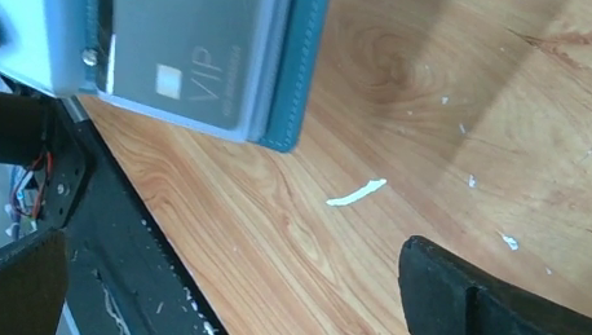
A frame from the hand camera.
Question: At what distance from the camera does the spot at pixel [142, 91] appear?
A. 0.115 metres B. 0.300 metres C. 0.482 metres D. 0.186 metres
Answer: D

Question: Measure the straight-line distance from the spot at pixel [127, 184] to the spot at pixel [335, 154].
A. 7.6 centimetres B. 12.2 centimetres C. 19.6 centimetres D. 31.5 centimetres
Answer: C

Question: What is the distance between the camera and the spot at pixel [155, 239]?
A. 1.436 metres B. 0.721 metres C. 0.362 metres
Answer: C

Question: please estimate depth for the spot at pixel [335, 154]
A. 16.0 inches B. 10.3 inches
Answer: B

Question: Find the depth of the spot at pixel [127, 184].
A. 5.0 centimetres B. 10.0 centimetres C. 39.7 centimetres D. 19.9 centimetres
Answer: C

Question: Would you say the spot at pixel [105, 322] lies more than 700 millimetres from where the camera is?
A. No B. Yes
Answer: A

